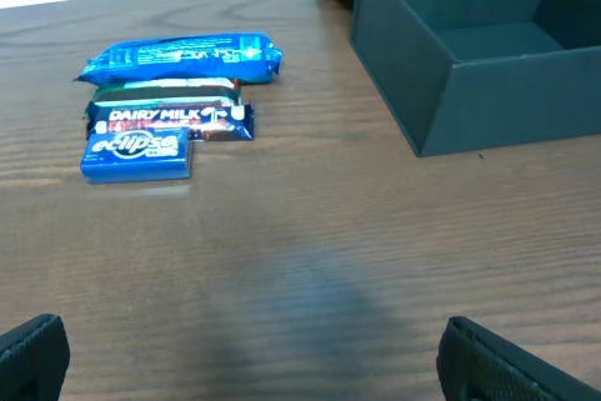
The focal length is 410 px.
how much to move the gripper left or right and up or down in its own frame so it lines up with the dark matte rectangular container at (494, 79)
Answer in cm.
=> 15.8 cm to the right and 2.4 cm up.
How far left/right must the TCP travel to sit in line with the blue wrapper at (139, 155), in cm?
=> 8.0 cm to the left.
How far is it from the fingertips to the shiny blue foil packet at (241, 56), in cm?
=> 29.8 cm.
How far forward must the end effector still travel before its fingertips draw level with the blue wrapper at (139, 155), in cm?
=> 20.8 cm.
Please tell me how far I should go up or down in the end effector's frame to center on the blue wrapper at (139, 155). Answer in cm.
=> 3.4 cm down.
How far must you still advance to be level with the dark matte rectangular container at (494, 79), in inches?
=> 7.6 in.
